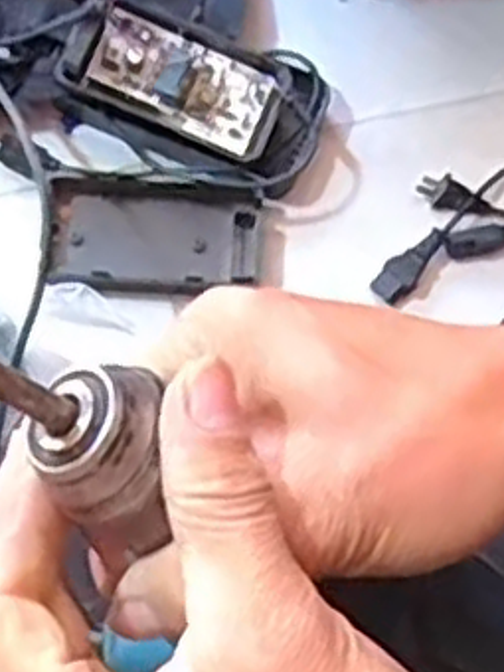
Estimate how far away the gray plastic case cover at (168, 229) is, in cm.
89.4
